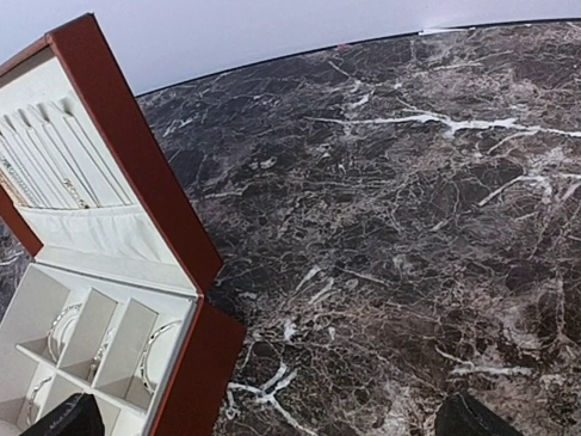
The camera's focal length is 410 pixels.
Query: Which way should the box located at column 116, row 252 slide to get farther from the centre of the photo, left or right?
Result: left
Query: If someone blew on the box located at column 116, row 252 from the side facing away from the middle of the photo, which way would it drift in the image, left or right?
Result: right
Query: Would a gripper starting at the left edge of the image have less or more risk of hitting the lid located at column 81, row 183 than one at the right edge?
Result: more
